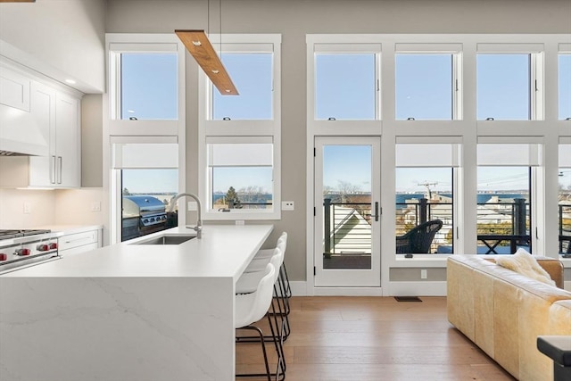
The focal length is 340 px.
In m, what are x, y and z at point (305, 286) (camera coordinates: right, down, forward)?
(0.25, 1.21, 4.31)

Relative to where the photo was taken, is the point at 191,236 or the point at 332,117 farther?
the point at 332,117

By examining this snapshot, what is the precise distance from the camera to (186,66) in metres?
4.34

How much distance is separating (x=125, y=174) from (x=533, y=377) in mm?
4535

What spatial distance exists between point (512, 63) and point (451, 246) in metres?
2.49

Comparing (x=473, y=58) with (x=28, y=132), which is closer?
(x=28, y=132)

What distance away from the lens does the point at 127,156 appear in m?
4.39

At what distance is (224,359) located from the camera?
1.51 m

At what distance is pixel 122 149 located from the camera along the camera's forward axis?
14.4 ft

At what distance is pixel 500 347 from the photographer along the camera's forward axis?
2406mm

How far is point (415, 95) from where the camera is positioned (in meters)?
4.43

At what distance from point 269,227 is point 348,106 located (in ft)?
6.16

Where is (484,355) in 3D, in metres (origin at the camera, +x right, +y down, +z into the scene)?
(1.56, 1.29, 2.69)

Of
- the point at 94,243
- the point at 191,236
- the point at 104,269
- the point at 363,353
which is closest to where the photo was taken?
the point at 104,269

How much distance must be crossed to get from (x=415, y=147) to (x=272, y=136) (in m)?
1.82

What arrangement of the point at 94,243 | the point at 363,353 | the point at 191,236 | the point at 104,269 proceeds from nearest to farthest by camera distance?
the point at 104,269 → the point at 363,353 → the point at 191,236 → the point at 94,243

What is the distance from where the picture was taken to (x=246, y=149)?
438 cm

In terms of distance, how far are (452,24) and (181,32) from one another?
3.62 metres

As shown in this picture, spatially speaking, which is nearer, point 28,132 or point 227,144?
point 28,132

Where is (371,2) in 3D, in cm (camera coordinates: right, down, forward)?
(108, -236, 432)

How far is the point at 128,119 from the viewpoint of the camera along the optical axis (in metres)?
4.40

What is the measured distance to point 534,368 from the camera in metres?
2.06

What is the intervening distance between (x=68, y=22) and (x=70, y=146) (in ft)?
4.51
